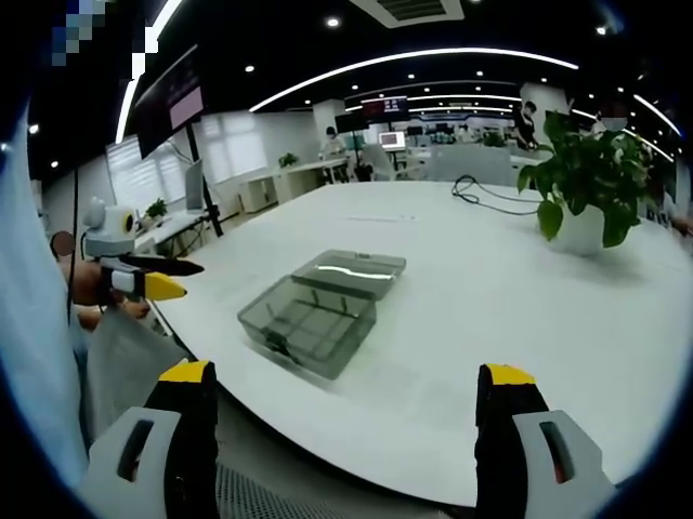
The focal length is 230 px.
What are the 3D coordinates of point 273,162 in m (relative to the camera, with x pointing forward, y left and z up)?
(5.188, 1.867, 2.581)

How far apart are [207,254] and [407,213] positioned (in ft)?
2.250

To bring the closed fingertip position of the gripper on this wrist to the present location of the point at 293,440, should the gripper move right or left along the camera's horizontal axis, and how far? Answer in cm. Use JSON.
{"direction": "left", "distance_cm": 5.7}

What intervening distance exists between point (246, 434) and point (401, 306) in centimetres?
27.2

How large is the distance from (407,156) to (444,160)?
198.1 centimetres

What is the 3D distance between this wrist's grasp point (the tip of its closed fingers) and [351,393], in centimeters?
12.1

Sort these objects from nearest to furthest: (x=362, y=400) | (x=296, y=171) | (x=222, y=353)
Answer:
(x=362, y=400) < (x=222, y=353) < (x=296, y=171)

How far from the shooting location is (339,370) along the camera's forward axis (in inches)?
9.61

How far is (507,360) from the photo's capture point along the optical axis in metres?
0.202

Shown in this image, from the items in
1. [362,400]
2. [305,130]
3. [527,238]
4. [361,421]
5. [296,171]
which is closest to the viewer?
[361,421]

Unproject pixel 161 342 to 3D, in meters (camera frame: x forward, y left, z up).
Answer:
(0.252, 0.286, -0.120)

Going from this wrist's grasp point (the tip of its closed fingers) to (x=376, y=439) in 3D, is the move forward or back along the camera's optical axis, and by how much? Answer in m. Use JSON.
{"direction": "forward", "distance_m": 0.042}

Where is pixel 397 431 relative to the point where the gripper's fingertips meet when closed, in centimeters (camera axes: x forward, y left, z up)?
(4.4, -4.4, -9.6)

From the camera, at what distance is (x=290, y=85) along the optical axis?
3.839 m

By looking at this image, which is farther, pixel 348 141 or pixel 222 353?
pixel 348 141

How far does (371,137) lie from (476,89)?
11.257 feet

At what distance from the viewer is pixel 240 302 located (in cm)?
40.6

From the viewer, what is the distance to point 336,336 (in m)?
0.298

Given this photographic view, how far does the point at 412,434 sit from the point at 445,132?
21.813 feet

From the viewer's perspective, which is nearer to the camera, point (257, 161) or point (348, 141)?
point (348, 141)

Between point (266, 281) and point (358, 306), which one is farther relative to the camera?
point (266, 281)

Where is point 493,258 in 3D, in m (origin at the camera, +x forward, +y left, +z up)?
(0.387, -0.288, 0.011)

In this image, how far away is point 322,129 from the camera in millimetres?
5267

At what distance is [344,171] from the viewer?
166.91 inches

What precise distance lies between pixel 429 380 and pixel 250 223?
92.8 centimetres

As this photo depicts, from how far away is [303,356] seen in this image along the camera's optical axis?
0.232 metres

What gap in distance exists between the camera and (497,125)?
4128mm
